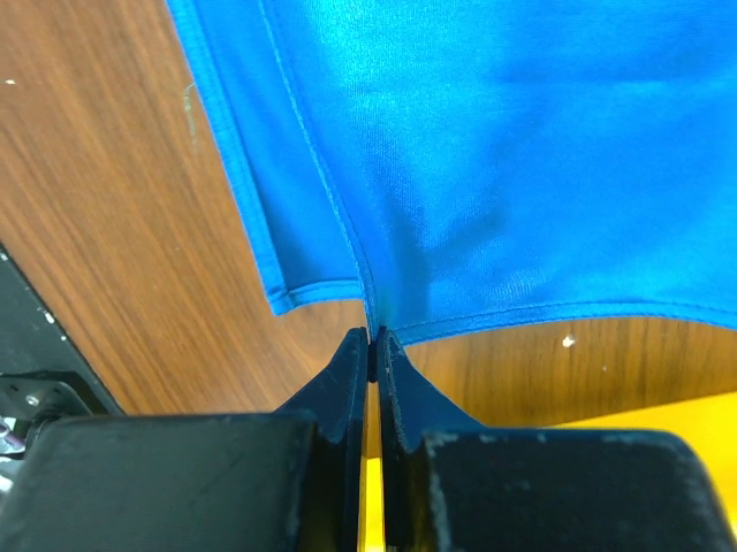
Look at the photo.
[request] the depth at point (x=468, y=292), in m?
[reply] around 0.175 meters
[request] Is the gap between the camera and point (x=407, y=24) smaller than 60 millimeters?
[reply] nope
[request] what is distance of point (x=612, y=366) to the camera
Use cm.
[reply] around 19.2 centimeters
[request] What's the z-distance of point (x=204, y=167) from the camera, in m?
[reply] around 0.185 meters
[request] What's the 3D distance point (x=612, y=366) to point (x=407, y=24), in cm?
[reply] around 15.6 centimeters
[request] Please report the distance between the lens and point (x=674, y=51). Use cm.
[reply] around 12.4 centimeters
